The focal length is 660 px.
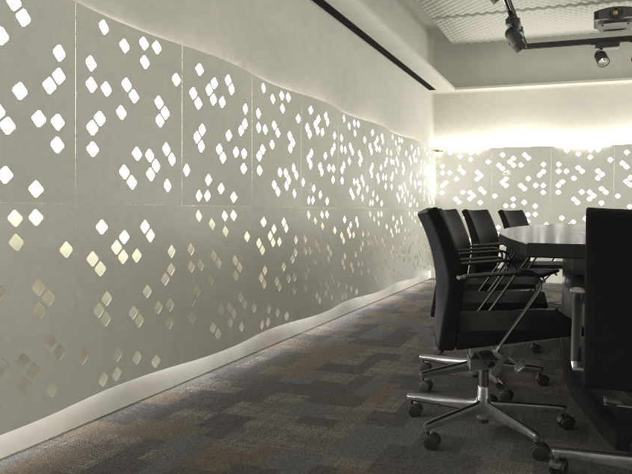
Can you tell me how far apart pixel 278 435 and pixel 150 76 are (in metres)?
1.40

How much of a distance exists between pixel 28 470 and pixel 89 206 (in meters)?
0.82

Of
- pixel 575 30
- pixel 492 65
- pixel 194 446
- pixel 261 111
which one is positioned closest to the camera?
pixel 194 446

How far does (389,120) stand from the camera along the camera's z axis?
565 centimetres

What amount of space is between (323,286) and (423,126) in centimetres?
320

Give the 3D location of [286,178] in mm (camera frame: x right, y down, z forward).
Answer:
(-161, -316, 3596)

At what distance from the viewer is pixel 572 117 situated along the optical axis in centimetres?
666

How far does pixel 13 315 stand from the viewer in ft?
6.40

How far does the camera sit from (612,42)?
498cm

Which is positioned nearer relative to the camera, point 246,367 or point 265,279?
point 246,367

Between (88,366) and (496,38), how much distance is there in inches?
220

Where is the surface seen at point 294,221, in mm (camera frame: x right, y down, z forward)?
(-120, -88, 3712)

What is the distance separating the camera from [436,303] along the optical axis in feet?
7.29

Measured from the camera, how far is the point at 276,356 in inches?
133

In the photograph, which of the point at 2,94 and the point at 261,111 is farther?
the point at 261,111

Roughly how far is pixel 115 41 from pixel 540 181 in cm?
528

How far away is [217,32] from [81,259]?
1365mm

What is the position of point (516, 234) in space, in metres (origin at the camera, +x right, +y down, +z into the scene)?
(0.78, -0.01, 2.55)

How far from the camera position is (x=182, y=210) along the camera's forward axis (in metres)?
2.72

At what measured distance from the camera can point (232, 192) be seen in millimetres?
3119

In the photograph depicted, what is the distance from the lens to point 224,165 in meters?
3.04

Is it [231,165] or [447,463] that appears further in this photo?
[231,165]

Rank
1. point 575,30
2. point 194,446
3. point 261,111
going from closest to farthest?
point 194,446, point 261,111, point 575,30
